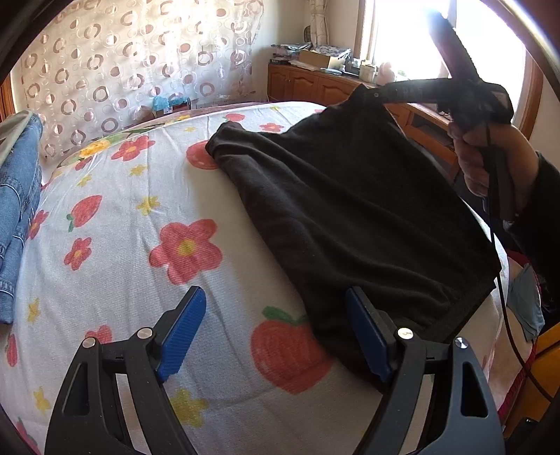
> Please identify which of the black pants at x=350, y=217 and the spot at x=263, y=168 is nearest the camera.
The black pants at x=350, y=217.
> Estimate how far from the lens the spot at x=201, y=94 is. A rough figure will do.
About 153 centimeters.
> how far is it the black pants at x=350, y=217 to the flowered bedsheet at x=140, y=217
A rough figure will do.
About 17 centimeters.
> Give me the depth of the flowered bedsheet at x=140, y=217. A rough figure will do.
About 16 centimeters.
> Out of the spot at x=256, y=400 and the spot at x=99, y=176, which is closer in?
The spot at x=256, y=400.
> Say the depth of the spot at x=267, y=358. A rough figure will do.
About 10 centimeters.
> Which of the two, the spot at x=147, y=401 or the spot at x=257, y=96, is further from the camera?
The spot at x=257, y=96.
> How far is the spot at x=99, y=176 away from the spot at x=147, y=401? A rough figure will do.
About 27 centimeters.
